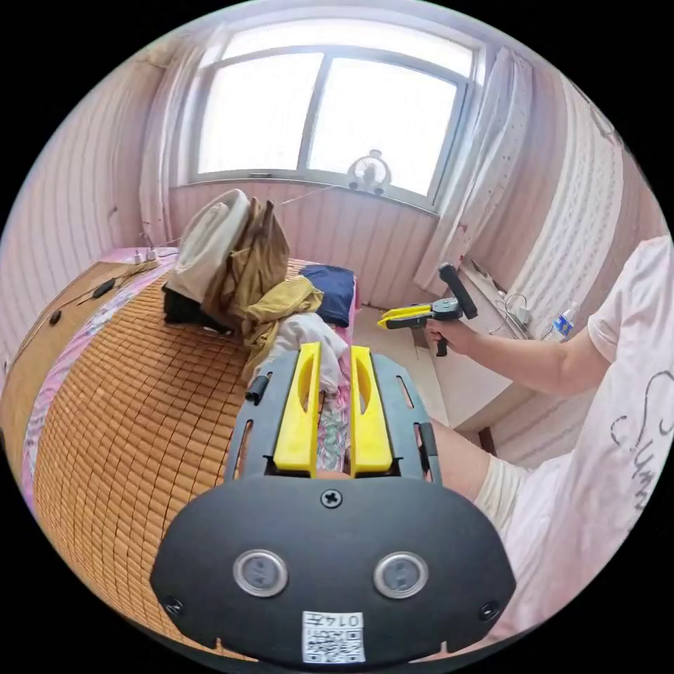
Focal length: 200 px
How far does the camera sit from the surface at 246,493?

Estimated at 1.7 in.

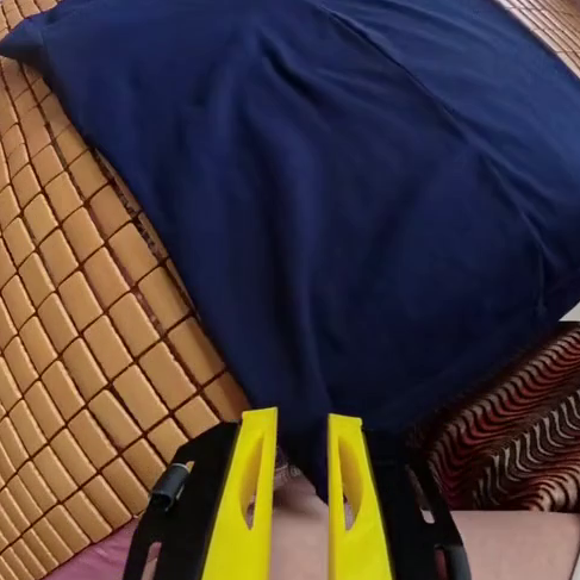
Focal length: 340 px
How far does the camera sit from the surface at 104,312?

Estimated at 6.8 in.

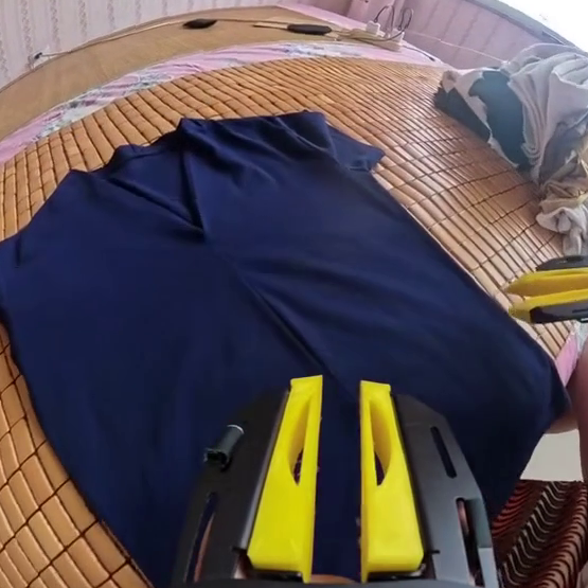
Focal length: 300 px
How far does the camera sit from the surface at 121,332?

Estimated at 8.3 in.

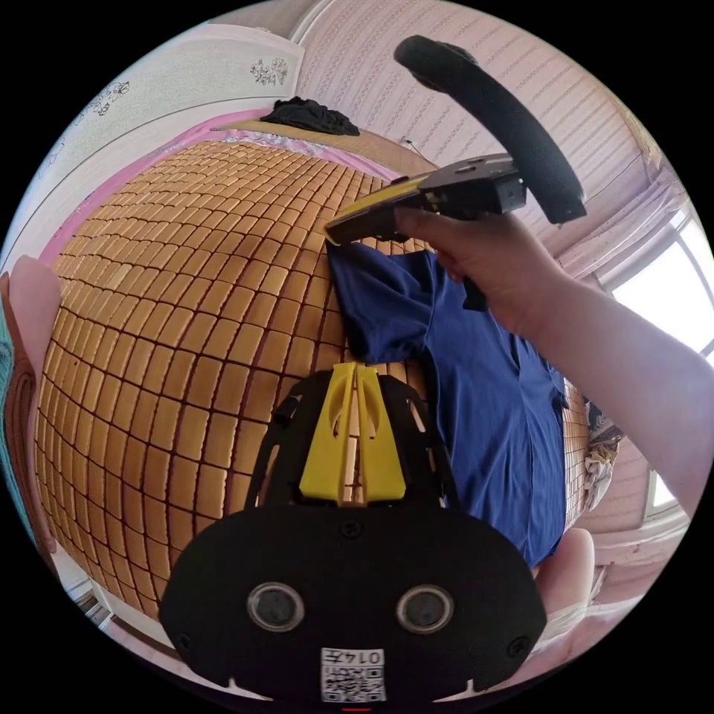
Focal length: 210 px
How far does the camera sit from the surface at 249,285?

Estimated at 7.0 in.

